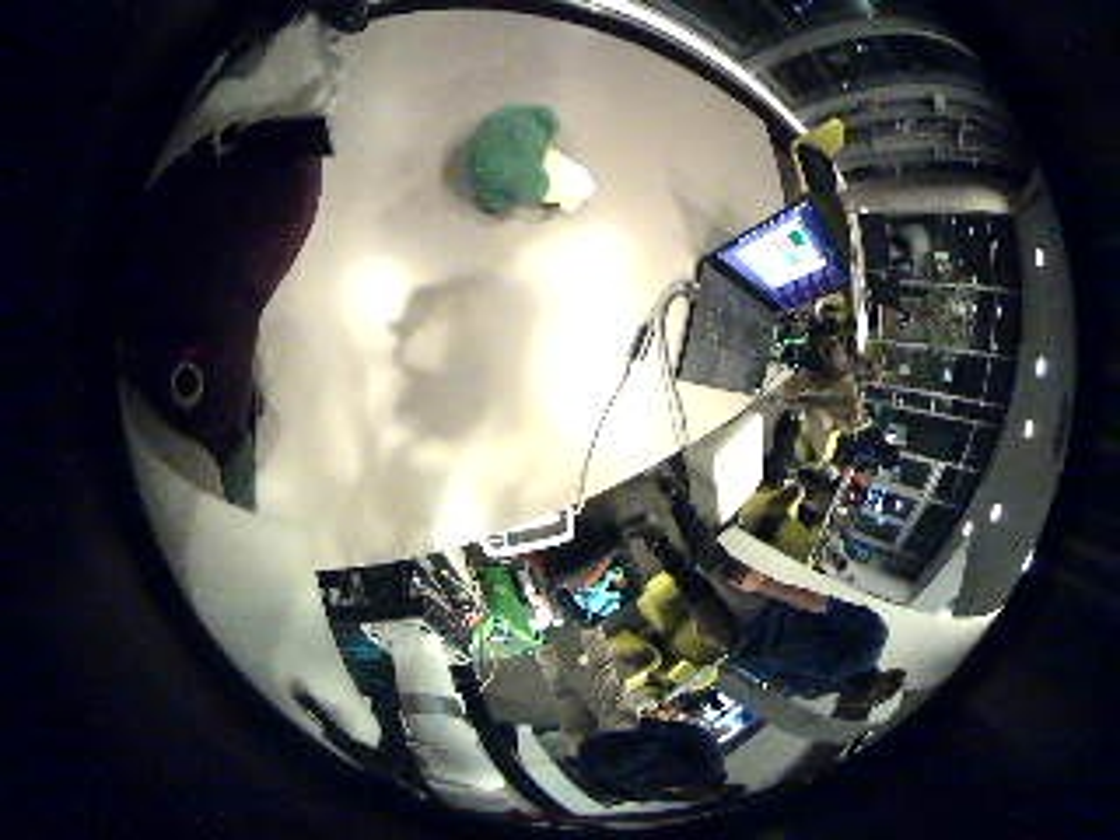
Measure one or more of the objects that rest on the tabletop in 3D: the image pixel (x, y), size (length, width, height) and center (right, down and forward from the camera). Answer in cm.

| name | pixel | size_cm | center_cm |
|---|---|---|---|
| green plush toy | [505, 152] | [14.1, 9.3, 9.4] | [-7.6, -29.0, 20.5] |

